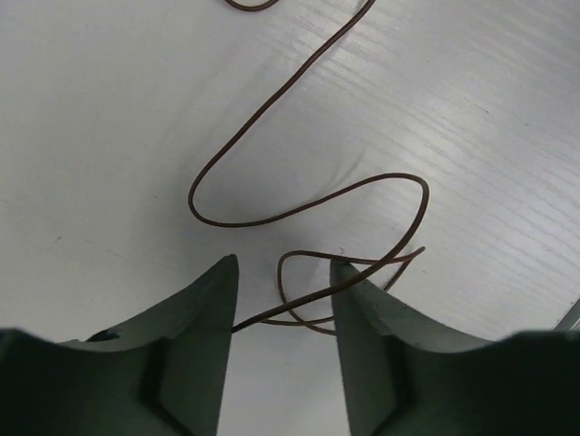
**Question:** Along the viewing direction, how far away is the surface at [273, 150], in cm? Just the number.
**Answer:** 15.4

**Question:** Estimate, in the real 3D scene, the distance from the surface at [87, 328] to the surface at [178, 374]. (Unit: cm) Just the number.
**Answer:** 13.0

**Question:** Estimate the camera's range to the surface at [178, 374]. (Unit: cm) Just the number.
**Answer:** 7.4

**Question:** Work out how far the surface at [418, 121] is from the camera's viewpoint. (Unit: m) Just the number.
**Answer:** 0.151

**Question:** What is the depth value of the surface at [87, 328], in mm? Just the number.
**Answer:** 178

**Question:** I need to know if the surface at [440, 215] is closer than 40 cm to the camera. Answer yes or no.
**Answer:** yes

